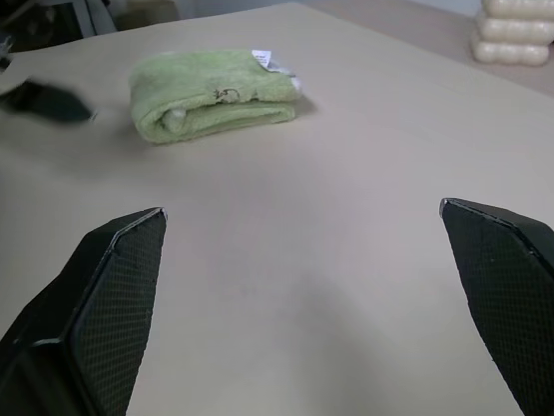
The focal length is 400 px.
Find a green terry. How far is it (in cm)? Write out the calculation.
Position in the image: (199, 94)
Opposite edges: (131, 105), (287, 75)
Span in the image = √((287 − 131)² + (105 − 75)²) = 159 px
True span ≈ 14.7 cm
Depth = focal length × true span ÷ span in the image = 400 × 14.7 ÷ 159 = 37.0 cm
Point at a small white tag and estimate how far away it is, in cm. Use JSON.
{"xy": [262, 55], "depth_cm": 40.5}
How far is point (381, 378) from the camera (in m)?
0.178
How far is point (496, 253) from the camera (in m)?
0.077
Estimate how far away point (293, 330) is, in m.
0.207
